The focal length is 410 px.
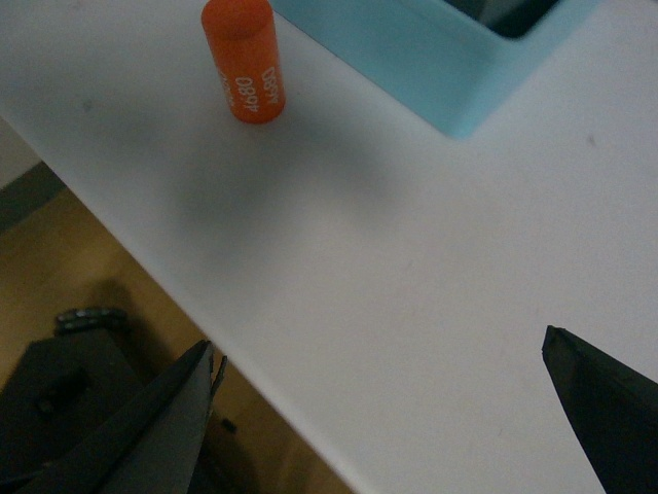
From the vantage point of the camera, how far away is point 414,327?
0.895ft

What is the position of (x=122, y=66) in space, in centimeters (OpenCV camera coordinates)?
(-17.8, -16.0, 34.9)

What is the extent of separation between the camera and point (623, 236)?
11.61 inches

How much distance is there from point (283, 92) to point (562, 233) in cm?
23.6

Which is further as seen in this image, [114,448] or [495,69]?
[495,69]

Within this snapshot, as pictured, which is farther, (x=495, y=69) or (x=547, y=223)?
(x=547, y=223)

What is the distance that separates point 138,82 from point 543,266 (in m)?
0.35

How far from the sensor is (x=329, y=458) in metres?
0.24

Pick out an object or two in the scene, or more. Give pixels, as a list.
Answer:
- brownish floor (63,258)

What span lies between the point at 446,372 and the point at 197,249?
7.42 inches

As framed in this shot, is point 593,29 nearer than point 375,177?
No

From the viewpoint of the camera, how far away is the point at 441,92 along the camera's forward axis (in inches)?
11.35

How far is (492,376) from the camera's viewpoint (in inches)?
10.31

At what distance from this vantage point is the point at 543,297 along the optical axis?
0.916 ft

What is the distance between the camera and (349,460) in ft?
0.80

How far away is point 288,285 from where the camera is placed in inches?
11.11

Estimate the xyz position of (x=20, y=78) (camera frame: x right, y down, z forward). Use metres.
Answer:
(-0.263, -0.147, 0.345)

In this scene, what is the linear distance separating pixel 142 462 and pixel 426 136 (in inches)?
12.03
